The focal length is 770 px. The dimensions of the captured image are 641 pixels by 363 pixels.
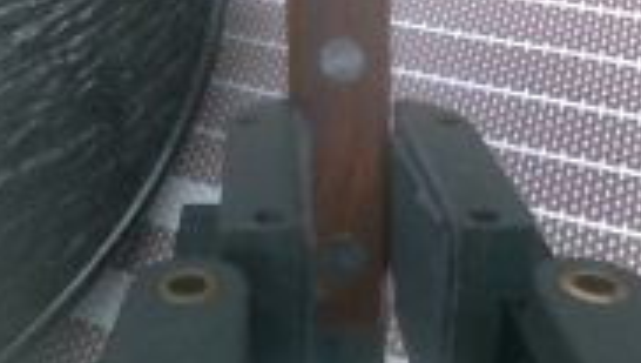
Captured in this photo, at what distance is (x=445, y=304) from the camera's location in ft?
0.250

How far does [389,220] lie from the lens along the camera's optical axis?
0.300 ft

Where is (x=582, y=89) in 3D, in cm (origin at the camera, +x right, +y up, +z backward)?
(5.4, 1.9, -15.9)

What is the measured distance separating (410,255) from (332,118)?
18 mm

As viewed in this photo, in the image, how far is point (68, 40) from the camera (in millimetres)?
160

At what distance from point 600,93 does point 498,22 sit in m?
0.027

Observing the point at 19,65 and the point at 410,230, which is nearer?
the point at 410,230

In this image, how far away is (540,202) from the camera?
15.0cm

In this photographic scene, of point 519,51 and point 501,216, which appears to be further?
point 519,51

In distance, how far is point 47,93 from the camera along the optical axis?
15.5cm

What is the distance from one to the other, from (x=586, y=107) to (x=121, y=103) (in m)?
0.093

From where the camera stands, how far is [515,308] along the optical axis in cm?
7.4

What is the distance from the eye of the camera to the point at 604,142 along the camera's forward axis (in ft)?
0.505

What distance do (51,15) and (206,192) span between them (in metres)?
0.054

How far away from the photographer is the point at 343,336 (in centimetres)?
9.0

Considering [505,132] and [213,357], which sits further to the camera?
[505,132]

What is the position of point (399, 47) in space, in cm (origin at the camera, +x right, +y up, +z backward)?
(1.7, 3.0, -16.9)

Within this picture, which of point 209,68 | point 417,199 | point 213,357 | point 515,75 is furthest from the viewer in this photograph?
point 515,75

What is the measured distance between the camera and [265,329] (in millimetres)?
77

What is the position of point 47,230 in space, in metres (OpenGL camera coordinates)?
(-0.049, -0.009, -0.135)

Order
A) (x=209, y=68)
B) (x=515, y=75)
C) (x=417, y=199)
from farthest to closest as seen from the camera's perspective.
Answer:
(x=515, y=75)
(x=209, y=68)
(x=417, y=199)

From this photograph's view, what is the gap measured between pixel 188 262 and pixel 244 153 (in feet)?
0.057
